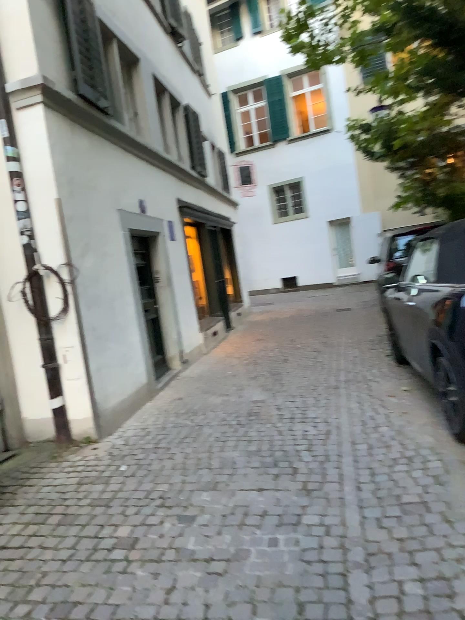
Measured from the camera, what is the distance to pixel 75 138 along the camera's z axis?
4516 millimetres

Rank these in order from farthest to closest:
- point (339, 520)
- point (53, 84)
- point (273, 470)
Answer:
point (53, 84)
point (273, 470)
point (339, 520)

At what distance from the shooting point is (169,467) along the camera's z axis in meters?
3.55

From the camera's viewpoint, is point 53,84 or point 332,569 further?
point 53,84

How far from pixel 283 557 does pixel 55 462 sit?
222cm

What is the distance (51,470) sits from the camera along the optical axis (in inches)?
148

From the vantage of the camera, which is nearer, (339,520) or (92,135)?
(339,520)

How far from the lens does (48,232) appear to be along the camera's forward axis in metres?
4.22

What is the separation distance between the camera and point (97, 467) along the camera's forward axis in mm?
3693

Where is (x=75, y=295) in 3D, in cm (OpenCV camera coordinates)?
(-128, -6, 424)

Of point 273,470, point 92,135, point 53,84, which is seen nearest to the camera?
point 273,470

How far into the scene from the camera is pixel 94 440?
4309 millimetres

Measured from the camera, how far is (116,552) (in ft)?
8.34

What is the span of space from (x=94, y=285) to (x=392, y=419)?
2.72 meters

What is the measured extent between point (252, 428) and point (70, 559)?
1.93 m

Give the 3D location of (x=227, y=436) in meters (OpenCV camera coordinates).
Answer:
(-0.03, 1.05, 4.07)

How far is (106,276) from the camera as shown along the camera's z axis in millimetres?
4848

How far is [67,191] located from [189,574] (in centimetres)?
317

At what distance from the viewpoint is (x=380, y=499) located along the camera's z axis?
2.73m

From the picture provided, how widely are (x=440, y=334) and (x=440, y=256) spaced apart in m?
0.72

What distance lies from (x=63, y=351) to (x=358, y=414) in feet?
8.12

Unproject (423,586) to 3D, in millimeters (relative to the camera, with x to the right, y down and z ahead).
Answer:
(748, 1100, 2010)

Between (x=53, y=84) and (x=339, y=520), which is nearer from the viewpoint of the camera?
(x=339, y=520)
